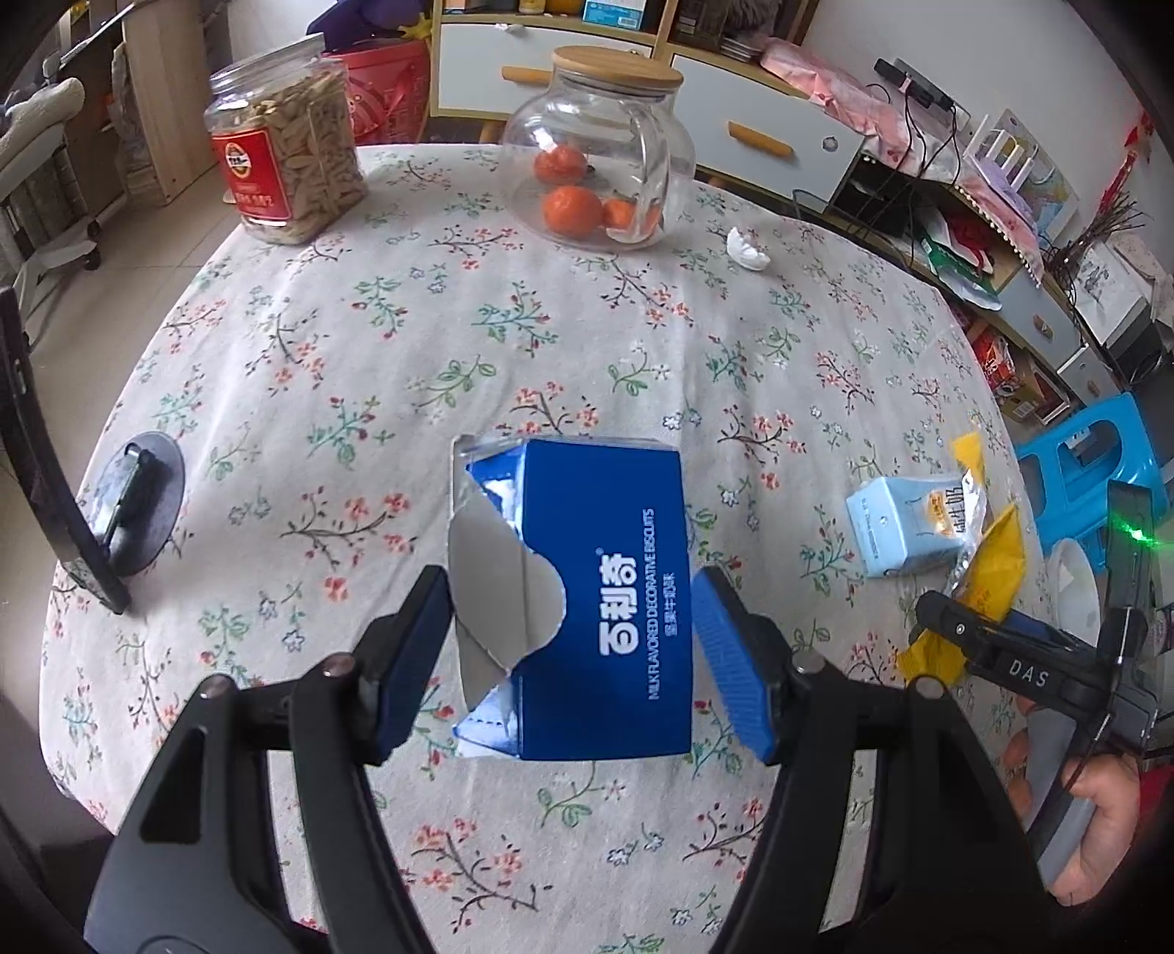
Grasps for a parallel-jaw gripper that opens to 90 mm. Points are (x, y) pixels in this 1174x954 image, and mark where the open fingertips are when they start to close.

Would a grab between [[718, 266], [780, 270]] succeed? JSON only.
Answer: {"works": true}

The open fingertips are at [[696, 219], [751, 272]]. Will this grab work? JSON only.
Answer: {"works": false, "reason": "slips"}

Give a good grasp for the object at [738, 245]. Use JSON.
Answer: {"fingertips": [[710, 241], [776, 278]]}

